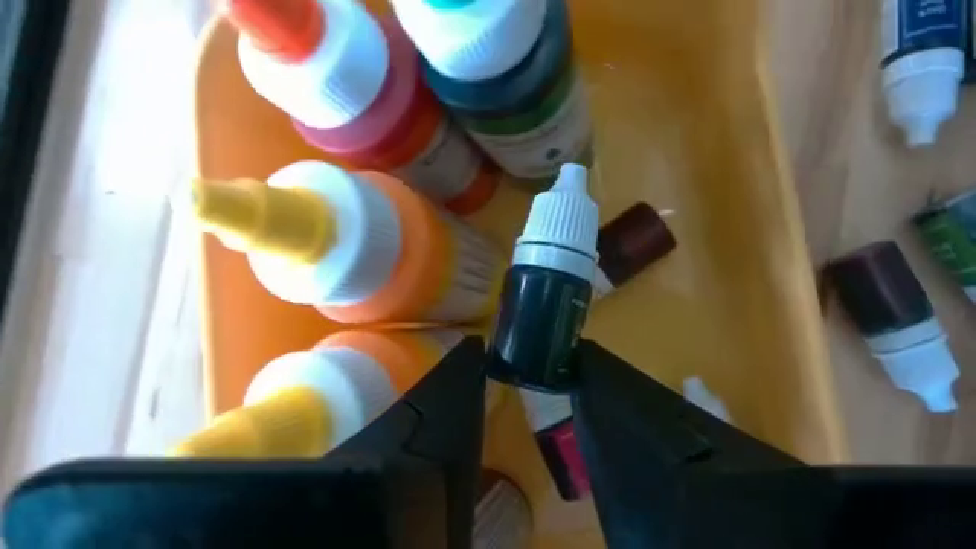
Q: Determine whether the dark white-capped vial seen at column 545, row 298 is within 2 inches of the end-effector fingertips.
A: Yep
